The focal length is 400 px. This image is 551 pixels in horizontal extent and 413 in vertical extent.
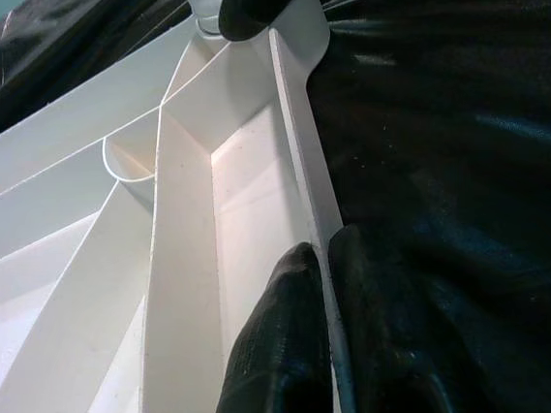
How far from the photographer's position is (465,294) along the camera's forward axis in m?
0.10

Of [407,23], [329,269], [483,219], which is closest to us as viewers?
[329,269]

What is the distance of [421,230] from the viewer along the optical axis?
0.12 m

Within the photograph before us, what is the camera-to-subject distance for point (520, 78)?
0.440 feet

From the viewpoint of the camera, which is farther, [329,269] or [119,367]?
[119,367]

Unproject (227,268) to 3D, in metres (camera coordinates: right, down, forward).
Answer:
(-0.019, 0.024, 0.156)

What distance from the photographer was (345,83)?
172 millimetres

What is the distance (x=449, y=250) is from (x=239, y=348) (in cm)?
7.5

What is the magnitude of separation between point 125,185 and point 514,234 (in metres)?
0.15

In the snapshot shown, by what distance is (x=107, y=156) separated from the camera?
0.19m

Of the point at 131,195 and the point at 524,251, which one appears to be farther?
the point at 131,195

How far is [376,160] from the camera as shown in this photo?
0.14m

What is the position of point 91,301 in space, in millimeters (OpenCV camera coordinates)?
(-72, 37, 157)

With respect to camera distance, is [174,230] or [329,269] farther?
[174,230]

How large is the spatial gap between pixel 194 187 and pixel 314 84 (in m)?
0.07

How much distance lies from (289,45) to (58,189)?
0.14 m

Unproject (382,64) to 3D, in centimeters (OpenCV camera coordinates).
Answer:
(4.7, -6.1, 16.8)

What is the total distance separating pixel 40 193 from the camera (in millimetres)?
203

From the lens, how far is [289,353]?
6.0 centimetres

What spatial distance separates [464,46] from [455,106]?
0.099ft

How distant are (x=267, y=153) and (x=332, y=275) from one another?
0.336 feet

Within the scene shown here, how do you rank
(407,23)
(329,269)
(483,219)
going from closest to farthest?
1. (329,269)
2. (483,219)
3. (407,23)

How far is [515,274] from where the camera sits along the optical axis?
0.336ft
